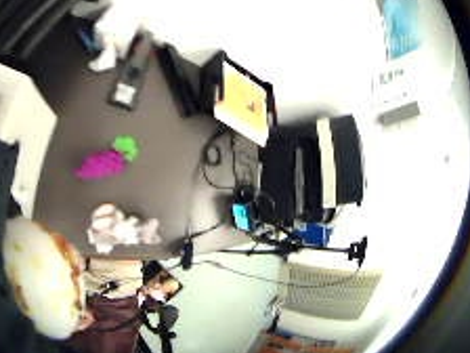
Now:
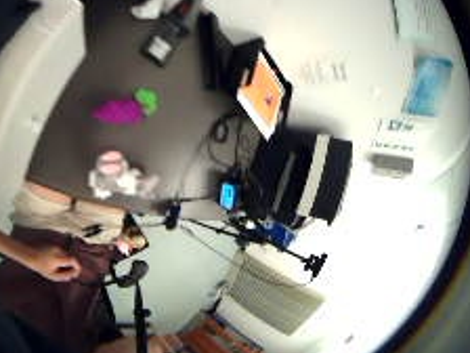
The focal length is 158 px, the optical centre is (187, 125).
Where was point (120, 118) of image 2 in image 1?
[100, 172]
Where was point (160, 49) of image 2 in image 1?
[125, 94]
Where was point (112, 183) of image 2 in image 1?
[108, 237]
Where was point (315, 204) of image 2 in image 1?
[338, 191]
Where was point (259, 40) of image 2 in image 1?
[220, 53]
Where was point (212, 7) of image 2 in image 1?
[166, 38]
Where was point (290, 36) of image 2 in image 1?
[248, 38]
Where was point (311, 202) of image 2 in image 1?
[334, 191]
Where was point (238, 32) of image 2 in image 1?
[198, 52]
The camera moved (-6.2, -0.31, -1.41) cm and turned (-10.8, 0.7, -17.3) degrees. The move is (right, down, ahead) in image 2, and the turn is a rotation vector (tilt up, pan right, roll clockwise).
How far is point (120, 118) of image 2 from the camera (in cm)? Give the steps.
In image 1: (100, 172)
Lens distortion: too large to triangulate
Depth: about 34.1 cm
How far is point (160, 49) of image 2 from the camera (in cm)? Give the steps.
In image 1: (125, 94)
Lens distortion: too large to triangulate
Depth: about 42.4 cm
